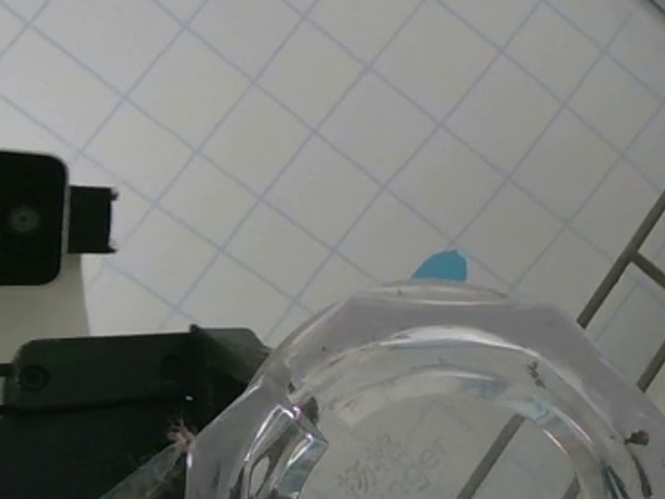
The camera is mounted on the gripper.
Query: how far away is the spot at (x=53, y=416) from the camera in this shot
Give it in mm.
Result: 212 millimeters
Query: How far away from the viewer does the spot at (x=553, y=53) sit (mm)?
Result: 669 millimeters
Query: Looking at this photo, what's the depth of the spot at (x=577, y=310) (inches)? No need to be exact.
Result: 27 inches
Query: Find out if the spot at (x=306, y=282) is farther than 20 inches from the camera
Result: yes
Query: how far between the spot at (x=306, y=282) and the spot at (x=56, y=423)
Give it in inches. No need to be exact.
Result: 18 inches
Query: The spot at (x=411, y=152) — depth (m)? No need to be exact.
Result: 0.67 meters
